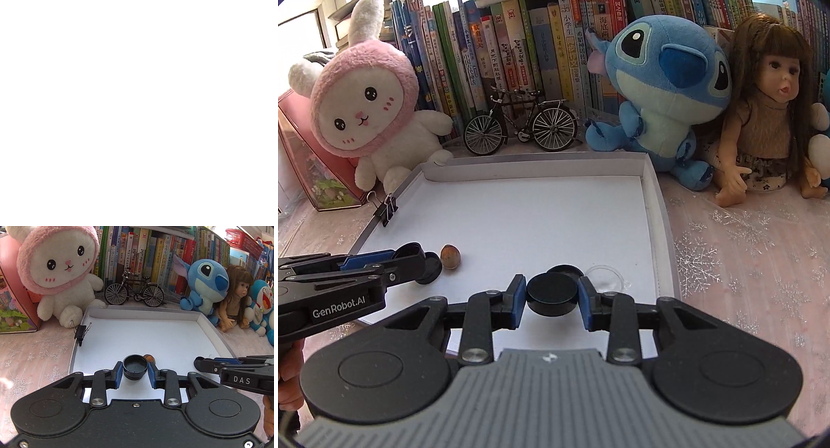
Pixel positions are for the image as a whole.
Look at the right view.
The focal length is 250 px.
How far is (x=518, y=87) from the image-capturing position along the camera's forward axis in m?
0.367

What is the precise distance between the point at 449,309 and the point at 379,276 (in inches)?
2.74

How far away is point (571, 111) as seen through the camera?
34.4 centimetres

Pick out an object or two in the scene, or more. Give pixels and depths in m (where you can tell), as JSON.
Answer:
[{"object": "clear lid", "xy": [604, 275]}, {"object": "tray", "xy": [536, 213], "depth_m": 0.262}, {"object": "black round lid", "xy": [552, 292], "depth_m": 0.138}]

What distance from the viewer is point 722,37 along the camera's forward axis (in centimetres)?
22.0

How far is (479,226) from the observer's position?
260 mm

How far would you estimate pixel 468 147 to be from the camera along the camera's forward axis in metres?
0.382

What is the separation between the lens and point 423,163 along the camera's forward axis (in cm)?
33.5

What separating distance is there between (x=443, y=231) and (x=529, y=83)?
25.7cm

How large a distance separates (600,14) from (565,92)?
141 mm

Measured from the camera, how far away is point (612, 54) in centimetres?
22.8

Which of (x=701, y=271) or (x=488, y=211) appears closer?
(x=701, y=271)

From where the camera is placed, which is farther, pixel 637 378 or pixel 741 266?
pixel 741 266

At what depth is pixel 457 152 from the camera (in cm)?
38.8

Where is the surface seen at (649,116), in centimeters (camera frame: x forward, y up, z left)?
(24.4, 10.9, -10.5)

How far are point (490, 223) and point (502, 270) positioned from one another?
0.063m

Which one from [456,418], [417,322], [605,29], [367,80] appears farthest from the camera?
[605,29]

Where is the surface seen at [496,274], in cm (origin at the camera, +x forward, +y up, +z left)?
(21.4, -4.7, 4.6)
